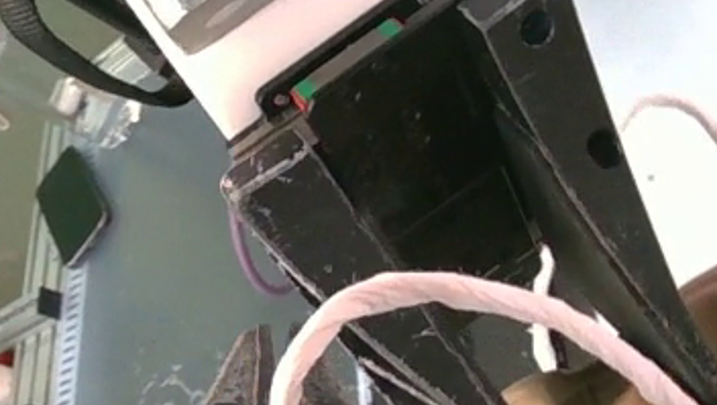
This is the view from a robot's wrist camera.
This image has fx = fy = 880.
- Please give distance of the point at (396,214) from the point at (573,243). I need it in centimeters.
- Estimated: 4.4 centimeters.
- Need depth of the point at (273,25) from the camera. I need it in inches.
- About 7.8 inches from the camera.
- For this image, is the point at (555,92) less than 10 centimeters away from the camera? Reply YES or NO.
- NO
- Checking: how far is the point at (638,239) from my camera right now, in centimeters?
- 20.3 centimeters.
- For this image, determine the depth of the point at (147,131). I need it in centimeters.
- Roughly 86.8 centimeters from the viewpoint.
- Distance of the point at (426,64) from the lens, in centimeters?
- I'd say 20.1 centimeters.
